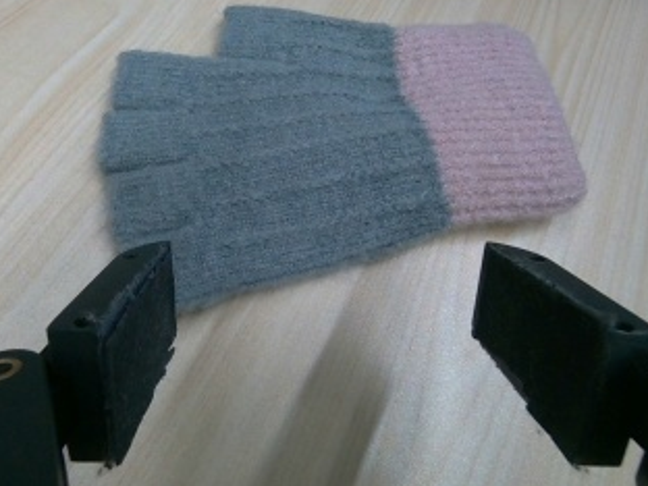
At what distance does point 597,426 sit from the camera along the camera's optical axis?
0.237 feet

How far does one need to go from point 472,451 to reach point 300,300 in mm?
63

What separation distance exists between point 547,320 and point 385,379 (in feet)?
0.190

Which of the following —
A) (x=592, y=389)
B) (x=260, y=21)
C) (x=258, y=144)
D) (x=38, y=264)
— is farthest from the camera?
(x=260, y=21)

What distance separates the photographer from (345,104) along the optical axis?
16.5 centimetres

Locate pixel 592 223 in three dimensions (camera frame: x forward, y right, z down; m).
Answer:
(0.168, 0.095, -0.007)

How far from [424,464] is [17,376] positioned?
0.334 ft

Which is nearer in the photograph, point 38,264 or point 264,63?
point 38,264

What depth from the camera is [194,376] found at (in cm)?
11.9

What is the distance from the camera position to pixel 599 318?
7.1cm

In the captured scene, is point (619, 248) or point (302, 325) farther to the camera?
point (619, 248)

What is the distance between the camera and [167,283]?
0.090 meters

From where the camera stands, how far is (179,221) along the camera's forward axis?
136 mm

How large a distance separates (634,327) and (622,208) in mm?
124

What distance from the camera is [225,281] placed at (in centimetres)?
13.1

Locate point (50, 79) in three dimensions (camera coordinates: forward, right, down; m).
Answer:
(0.148, -0.095, -0.057)

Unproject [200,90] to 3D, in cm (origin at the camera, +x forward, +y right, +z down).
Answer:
(15.6, -4.4, -5.4)

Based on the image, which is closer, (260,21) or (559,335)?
(559,335)

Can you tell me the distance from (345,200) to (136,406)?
3.72 inches

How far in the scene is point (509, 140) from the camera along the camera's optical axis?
6.94 inches

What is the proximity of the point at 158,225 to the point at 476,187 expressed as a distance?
0.109 m

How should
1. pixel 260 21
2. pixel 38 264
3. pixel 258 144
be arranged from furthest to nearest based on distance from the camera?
pixel 260 21
pixel 258 144
pixel 38 264

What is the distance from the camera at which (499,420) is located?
0.430 ft
